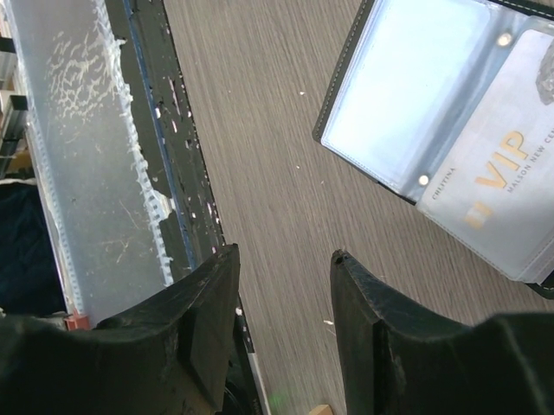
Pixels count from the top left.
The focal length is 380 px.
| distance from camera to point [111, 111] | 459 mm |
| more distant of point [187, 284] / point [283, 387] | point [283, 387] |
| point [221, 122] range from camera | 315 mm |
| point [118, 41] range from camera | 420 mm |
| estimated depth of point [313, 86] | 241 mm |
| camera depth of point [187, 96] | 349 mm |
